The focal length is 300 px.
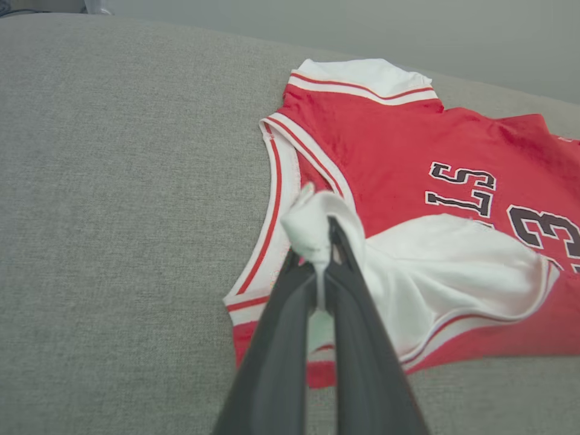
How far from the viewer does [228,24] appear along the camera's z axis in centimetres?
54.8

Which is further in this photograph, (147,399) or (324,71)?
(324,71)

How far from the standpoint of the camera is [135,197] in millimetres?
200

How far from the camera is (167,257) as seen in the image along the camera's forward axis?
184 millimetres

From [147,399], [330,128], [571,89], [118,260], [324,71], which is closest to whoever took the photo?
[147,399]

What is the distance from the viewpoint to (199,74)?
280mm

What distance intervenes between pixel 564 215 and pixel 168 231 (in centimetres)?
34.6

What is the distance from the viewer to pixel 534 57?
56.8 centimetres

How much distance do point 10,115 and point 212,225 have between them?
184 mm

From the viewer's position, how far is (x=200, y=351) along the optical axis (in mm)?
163

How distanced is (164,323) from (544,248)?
29.5 centimetres

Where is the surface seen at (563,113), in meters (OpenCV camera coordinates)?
(0.415, -0.158, 0.402)

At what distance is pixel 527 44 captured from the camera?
54.4cm

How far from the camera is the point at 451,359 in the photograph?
0.592 feet

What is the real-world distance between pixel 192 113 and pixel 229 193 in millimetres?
88

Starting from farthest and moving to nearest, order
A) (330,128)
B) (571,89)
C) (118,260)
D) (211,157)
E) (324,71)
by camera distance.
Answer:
(571,89)
(324,71)
(330,128)
(211,157)
(118,260)

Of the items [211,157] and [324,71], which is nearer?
[211,157]

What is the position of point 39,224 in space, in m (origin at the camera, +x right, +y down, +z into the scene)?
(-0.152, 0.004, 0.183)

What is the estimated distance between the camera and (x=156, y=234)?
0.190 m

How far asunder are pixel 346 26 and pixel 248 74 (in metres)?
0.362

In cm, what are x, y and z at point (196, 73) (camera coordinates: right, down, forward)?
(-8.9, -13.8, 27.9)

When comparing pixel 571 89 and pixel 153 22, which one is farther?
pixel 571 89

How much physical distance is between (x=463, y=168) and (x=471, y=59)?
480mm
